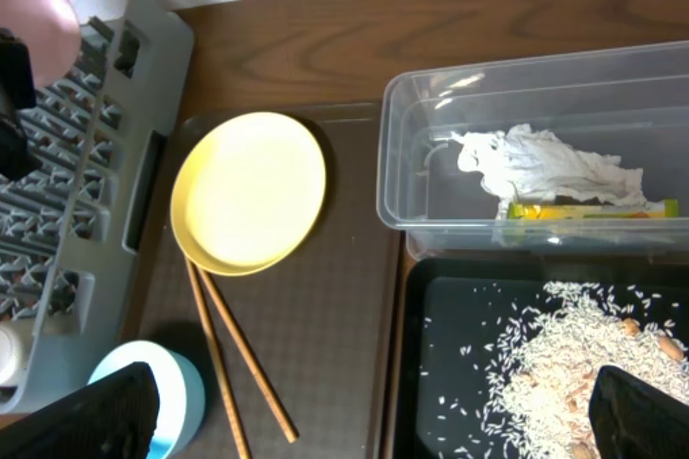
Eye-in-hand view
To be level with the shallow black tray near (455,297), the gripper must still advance 27 cm.
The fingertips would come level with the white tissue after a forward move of 30 cm.
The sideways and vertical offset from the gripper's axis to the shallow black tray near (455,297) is 8 cm right and 14 cm down.
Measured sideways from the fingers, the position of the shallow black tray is 8 cm right.
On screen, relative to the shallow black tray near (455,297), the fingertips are lower.
